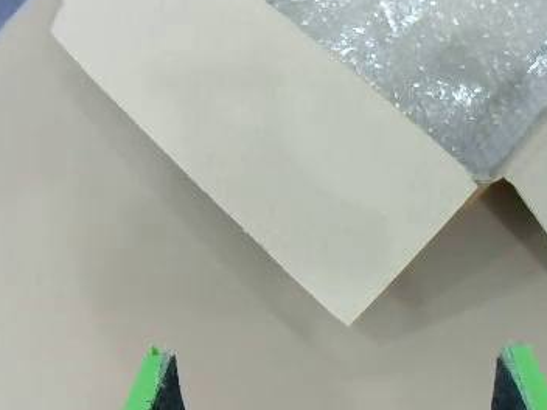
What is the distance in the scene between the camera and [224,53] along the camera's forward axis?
35.1 centimetres

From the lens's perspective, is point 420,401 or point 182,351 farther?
point 182,351

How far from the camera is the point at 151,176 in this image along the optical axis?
43.3 centimetres

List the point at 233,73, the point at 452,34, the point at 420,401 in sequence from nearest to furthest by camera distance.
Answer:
1. the point at 233,73
2. the point at 420,401
3. the point at 452,34

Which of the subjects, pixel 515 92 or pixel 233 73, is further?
pixel 515 92

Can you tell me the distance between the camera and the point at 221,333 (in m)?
0.405

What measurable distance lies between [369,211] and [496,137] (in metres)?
0.126

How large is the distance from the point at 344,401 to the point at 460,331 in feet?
0.319

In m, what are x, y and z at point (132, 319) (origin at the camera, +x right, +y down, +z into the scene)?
(-0.108, 0.087, 0.418)

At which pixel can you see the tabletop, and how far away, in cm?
[5, 292], 43.8 cm

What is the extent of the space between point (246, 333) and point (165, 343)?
63 mm

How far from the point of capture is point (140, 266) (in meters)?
0.423

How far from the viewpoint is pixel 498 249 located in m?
0.384

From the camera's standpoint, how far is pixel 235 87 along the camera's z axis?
1.152 ft

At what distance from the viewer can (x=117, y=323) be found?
419mm

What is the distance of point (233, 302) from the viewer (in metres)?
0.408

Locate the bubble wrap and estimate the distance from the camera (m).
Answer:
[470, 27], 0.404 m

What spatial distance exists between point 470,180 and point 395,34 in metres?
0.167

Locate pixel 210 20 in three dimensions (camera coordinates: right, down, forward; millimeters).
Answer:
(-42, -119, 352)
